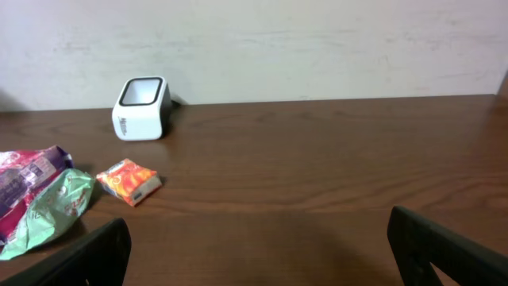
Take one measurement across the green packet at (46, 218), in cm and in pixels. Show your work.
Real size ≈ 4.6 cm
Opposite edges: (30, 203), (62, 233)
Apparent size = sqrt((62 - 30)^2 + (233 - 203)^2) = 44 px
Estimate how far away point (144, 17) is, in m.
0.520
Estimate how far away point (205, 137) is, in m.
0.485
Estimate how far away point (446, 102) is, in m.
0.567
